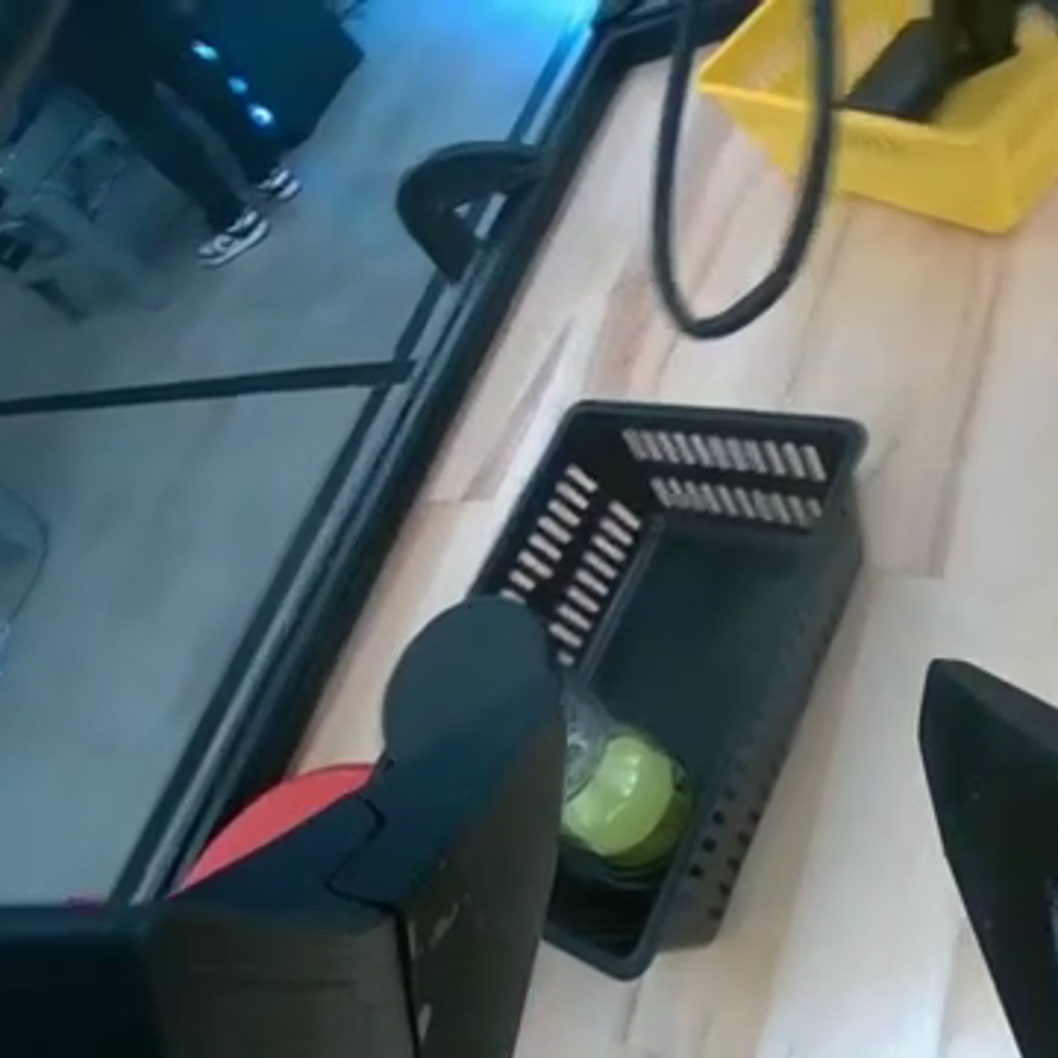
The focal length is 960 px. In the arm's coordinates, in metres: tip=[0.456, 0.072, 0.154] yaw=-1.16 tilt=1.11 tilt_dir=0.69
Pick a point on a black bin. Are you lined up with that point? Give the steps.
Black bin: at (692, 636)
Going straight down, the gripper lands at: (1046, 1004)
Error right in the picture ≈ -0.083 m
Error up in the picture ≈ 0.121 m
Picture right, in the arm's axes = (cos(yaw), sin(yaw)) = (cos(-1.16), sin(-1.16)) = (0.399, -0.917)
Picture up, in the arm's axes = (-sin(yaw), cos(yaw)) = (0.917, 0.399)
Move = error right × picture right + error up × picture up = -0.083 × (0.399, -0.917) + 0.121 × (0.917, 0.399) = (0.078, 0.124) m
Target = tip + move = (0.456, 0.072) + (0.078, 0.124) = (0.534, 0.196) m
Distance to move = √(0.078² + 0.124²) = 0.146 m
Lined up (within 0.02 m)? 0.146 ≥ 0.02, so no
